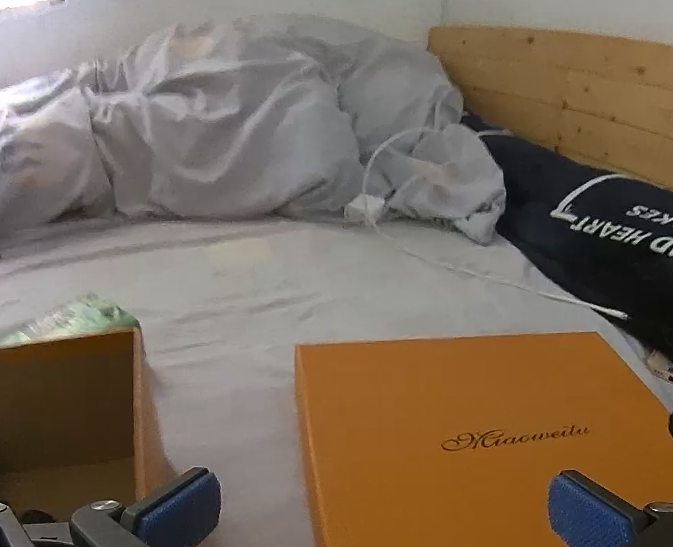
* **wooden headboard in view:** Yes
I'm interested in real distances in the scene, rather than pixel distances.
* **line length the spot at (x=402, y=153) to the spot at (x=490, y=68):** 19 inches
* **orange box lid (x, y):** (x=486, y=461)
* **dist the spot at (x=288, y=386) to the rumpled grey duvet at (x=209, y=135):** 22 inches
